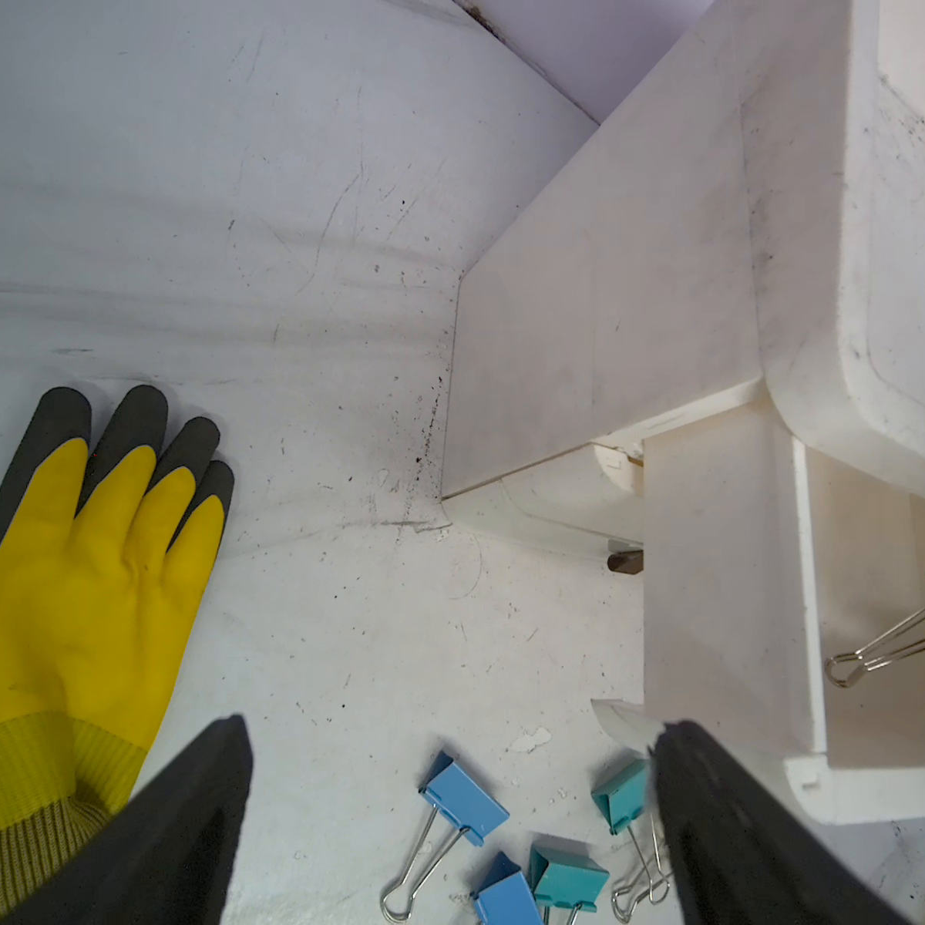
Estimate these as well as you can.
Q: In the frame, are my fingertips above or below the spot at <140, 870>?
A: Above
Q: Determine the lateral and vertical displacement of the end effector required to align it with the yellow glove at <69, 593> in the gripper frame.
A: 17.6 centimetres left / 6.9 centimetres down
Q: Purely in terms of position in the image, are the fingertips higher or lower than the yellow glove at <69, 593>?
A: Lower
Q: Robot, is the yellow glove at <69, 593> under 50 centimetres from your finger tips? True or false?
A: True
